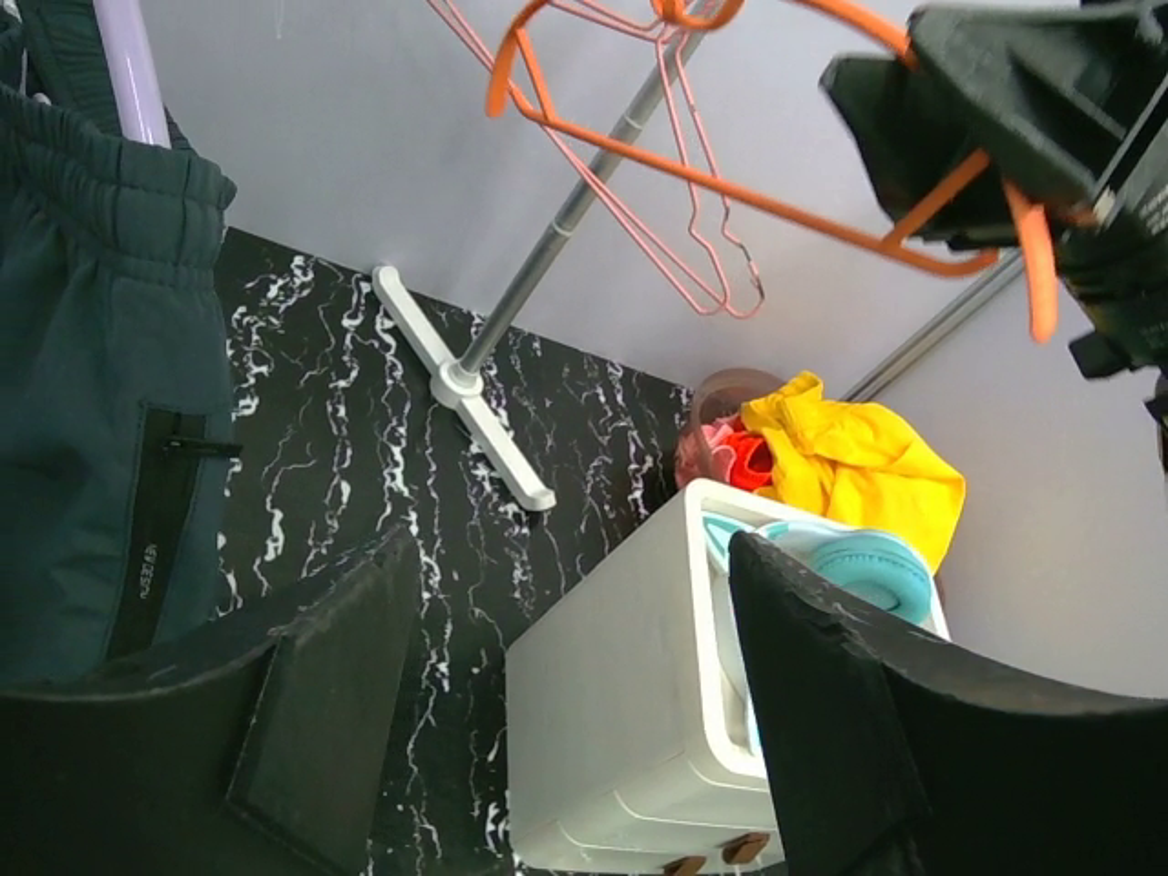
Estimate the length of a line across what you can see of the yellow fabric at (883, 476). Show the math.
Actual size ≈ 31.1 cm
Edges: (743, 415), (960, 510)
Apparent size = √((960 - 743)² + (510 - 415)²) = 237 px
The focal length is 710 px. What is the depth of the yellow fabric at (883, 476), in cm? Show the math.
Depth = focal length × actual size / apparent size = 710 × 31.1 / 237 = 93.2 cm
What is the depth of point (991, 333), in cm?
103.8
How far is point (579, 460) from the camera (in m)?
0.897
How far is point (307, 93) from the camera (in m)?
0.719
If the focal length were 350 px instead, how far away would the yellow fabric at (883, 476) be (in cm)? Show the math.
Depth = focal length × actual size / apparent size = 350 × 31.1 / 237 = 45.9 cm
